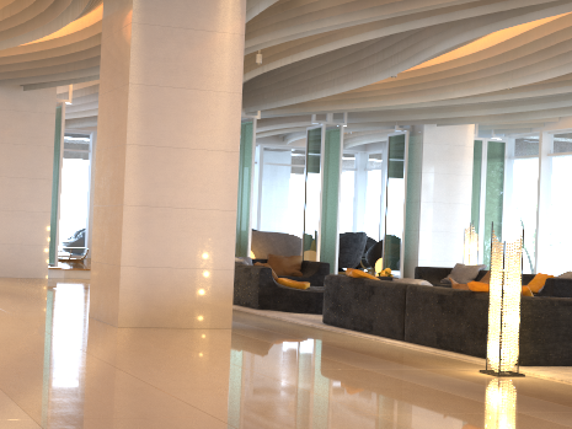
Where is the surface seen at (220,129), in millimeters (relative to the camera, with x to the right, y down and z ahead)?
(-691, -895, 11484)

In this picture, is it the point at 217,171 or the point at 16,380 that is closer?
the point at 16,380

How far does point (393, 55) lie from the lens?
639 inches

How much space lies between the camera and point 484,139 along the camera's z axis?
81.2ft

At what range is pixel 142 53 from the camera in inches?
438

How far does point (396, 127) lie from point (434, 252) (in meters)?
2.82

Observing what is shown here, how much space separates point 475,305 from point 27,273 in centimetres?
1218

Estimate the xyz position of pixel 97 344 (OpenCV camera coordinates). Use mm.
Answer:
(-1620, 1123, 9293)

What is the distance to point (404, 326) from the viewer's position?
36.0 feet

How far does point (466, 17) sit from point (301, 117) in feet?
40.8

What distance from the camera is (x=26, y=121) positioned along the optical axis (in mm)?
20113

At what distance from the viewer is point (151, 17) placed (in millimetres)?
11171

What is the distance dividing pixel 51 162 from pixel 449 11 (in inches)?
401

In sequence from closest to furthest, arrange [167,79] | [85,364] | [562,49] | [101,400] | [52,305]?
[101,400], [85,364], [167,79], [52,305], [562,49]

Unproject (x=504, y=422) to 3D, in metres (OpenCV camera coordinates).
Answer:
(1.25, 1.19, 6.38)

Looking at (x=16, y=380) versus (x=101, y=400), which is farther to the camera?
(x=16, y=380)

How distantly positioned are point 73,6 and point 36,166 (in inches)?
300

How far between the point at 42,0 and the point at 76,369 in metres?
7.06

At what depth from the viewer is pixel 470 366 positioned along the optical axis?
9.17 m

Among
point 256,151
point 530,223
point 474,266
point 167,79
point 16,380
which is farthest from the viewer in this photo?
point 256,151

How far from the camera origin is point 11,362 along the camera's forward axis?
7818 millimetres

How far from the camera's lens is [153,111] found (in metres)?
11.2

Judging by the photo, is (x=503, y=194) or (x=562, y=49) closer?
(x=562, y=49)
